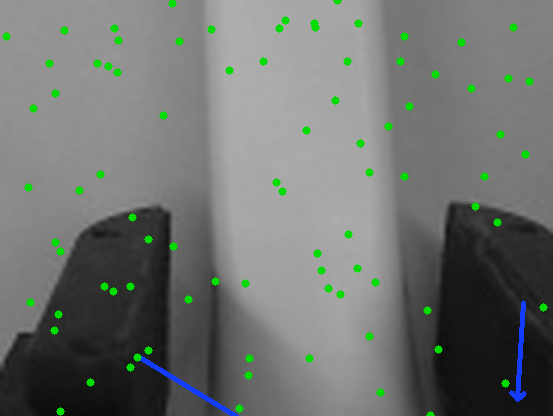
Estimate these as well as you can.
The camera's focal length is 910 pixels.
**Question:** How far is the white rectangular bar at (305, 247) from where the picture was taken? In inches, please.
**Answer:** The camera is 3.2 inches from the white rectangular bar at (305, 247).

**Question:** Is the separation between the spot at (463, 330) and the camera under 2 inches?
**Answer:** No.

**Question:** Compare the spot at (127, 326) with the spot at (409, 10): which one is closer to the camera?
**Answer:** the spot at (127, 326)

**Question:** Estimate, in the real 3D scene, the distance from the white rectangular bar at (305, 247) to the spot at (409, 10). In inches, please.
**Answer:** roughly 1.9 inches

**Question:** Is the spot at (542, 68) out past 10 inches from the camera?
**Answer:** No.

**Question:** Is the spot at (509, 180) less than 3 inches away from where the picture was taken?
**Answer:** No.

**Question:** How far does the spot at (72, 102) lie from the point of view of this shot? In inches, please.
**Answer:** Approximately 4.6 inches.

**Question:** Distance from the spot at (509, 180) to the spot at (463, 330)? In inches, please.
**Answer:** About 1.3 inches.

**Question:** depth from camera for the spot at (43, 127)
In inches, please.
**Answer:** The spot at (43, 127) sits about 4.6 inches away.

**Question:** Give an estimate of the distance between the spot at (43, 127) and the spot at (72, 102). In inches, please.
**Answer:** Approximately 0.2 inches.

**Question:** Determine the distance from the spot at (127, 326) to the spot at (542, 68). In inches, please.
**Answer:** Around 2.7 inches, point to point.

